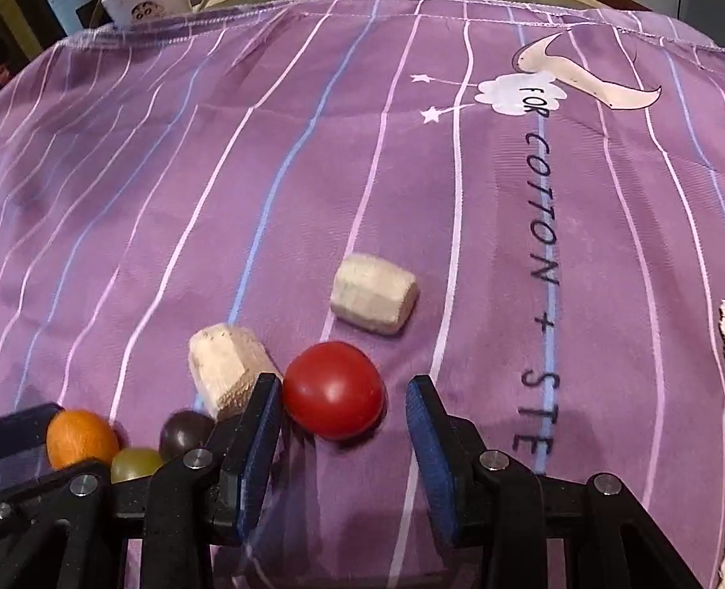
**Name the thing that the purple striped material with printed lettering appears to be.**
a piece of fabric

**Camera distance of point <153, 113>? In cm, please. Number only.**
26.7

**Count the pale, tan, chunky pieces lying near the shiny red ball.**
two

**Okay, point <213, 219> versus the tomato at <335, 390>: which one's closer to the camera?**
tomato at <335, 390>

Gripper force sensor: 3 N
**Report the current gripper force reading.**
3 N

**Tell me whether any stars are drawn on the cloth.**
yes

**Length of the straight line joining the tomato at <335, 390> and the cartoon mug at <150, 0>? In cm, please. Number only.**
45.6

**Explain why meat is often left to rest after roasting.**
Resting lets the juices settle back into the meat so it stays moist when cut.

